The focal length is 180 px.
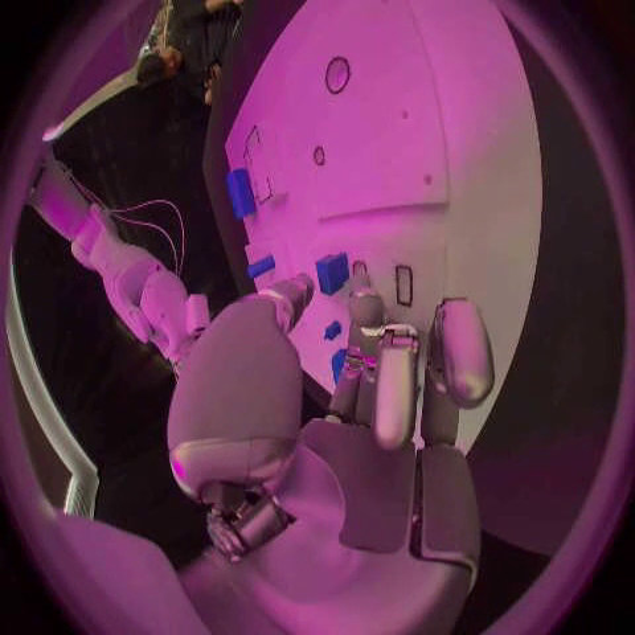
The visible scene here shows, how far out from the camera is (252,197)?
238 mm

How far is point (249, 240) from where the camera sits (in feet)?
1.068

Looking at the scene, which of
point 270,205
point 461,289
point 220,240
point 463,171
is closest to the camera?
point 463,171

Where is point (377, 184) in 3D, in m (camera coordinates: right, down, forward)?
(0.036, -0.067, 0.098)

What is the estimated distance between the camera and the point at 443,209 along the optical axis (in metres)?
0.080

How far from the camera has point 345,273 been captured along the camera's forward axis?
145mm

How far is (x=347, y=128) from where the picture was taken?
9.5cm

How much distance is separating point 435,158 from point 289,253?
182mm

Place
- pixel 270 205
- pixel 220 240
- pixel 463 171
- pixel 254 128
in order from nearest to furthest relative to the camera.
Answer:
pixel 463 171 → pixel 254 128 → pixel 270 205 → pixel 220 240

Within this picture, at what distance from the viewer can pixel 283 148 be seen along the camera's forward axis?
0.144 m

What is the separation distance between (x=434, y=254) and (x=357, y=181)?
0.206 feet

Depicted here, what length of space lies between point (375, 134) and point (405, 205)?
0.132ft

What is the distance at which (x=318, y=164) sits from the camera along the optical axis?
12.5 centimetres

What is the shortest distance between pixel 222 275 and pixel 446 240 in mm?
724

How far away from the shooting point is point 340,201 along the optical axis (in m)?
0.125

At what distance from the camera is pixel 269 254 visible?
0.259 metres

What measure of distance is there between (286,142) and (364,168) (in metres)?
0.090

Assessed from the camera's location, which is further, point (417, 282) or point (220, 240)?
point (220, 240)

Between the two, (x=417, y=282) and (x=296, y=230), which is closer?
(x=417, y=282)

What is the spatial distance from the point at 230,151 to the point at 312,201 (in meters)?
0.235

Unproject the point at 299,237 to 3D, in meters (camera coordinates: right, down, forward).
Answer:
(-0.023, -0.071, 0.191)

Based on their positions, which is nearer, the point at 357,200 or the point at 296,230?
the point at 357,200

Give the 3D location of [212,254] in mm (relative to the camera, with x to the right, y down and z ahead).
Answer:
(-405, -187, 589)
